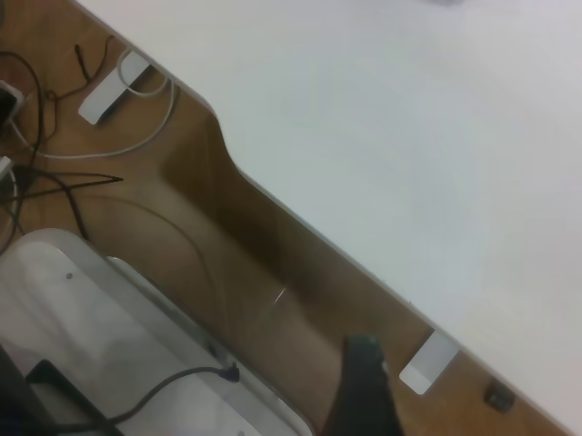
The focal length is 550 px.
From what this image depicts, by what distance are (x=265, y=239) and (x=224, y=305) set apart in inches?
6.69

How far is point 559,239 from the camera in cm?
36.1

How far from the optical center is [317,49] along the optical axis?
1.341ft

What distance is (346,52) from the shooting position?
1.332ft

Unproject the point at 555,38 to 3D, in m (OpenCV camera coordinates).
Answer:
(0.189, -0.130, 0.393)

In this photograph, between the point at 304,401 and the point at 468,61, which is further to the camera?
the point at 304,401

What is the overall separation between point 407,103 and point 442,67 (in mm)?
36

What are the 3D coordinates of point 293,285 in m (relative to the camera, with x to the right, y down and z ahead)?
(0.016, 0.134, 1.184)

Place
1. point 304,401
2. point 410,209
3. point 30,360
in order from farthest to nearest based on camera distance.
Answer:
point 304,401 → point 30,360 → point 410,209

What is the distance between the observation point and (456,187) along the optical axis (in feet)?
1.231

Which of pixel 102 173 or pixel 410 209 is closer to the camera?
pixel 410 209

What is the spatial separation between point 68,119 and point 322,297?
74.1 cm

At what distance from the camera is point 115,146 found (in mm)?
1304

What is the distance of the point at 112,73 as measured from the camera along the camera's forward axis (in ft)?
4.374

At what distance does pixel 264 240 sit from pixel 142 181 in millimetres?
320

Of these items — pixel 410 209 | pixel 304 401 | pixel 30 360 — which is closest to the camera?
pixel 410 209

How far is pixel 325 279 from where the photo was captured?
1.177 m

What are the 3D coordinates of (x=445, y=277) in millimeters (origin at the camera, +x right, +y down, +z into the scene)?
(104, 35, 362)

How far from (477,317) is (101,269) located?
0.495 meters

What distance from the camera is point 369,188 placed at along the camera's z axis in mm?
381

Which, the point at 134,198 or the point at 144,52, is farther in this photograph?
the point at 134,198

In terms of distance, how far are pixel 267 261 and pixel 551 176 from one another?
34.10 inches

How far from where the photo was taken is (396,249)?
369 millimetres
